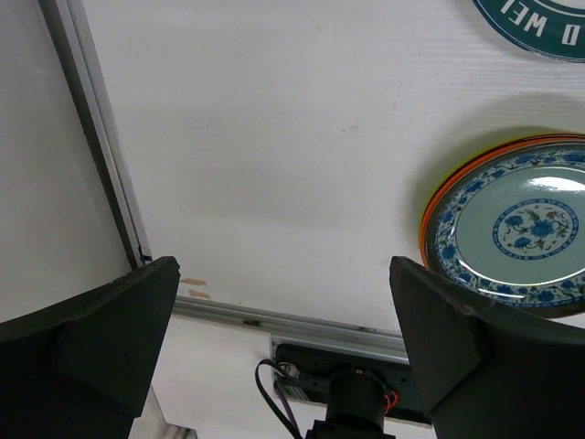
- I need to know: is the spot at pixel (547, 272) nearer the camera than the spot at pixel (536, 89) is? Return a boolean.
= False
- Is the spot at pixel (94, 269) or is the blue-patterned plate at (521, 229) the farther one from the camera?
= spot at pixel (94, 269)
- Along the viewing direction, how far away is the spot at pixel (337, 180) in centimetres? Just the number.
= 29.2
